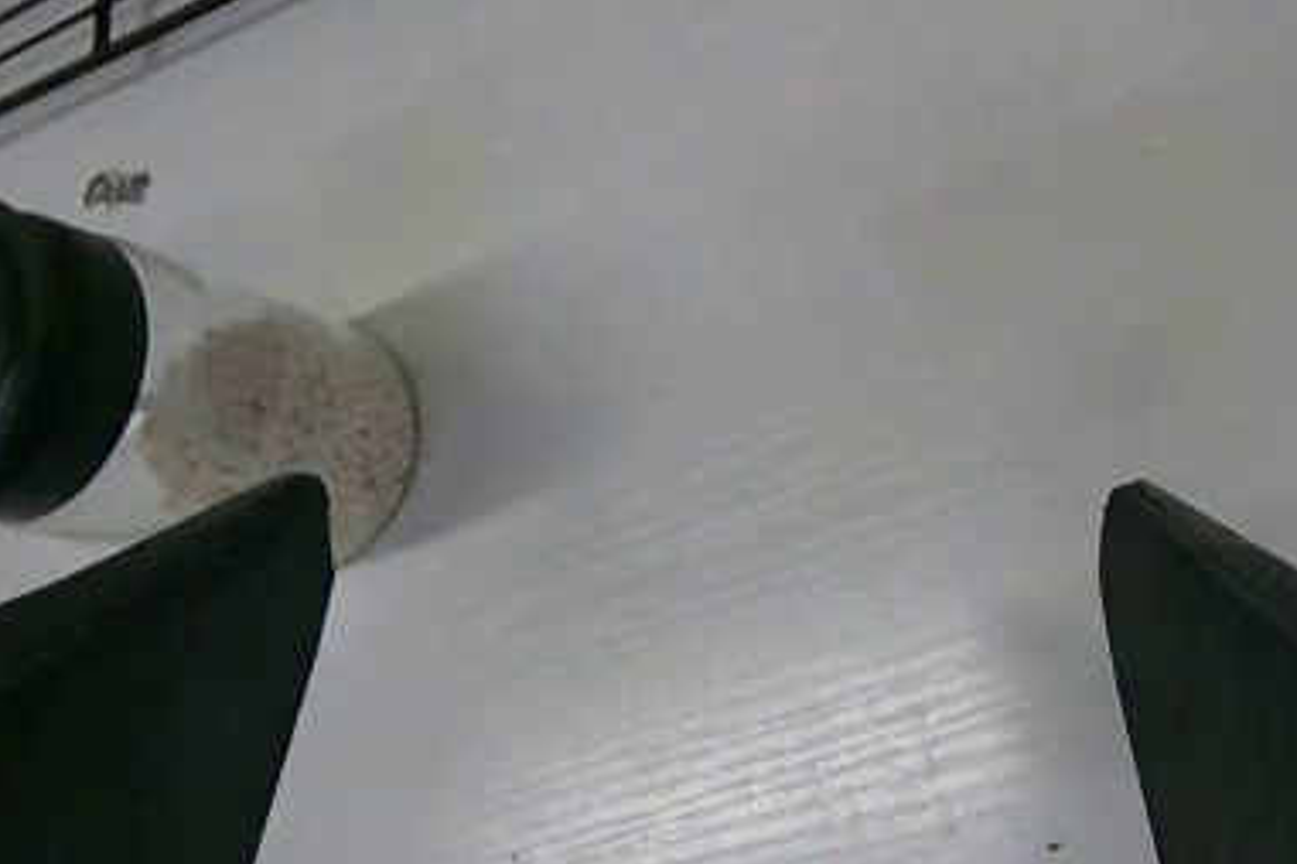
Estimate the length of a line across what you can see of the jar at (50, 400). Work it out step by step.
Actual size: about 5.8 cm
Edges: (25, 524), (84, 232)
Size in pixels = sqrt((84 - 25)^2 + (524 - 232)^2) = 298 px
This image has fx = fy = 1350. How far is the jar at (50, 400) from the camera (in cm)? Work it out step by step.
Depth = focal length * actual size / size in pixels = 1350 * 5.8 / 298 = 26.3 cm
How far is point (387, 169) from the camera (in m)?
0.365
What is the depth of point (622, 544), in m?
0.306
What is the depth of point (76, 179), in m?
0.421
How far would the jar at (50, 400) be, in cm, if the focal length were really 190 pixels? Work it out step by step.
Depth = focal length * actual size / size in pixels = 190 * 5.8 / 298 = 3.7 cm
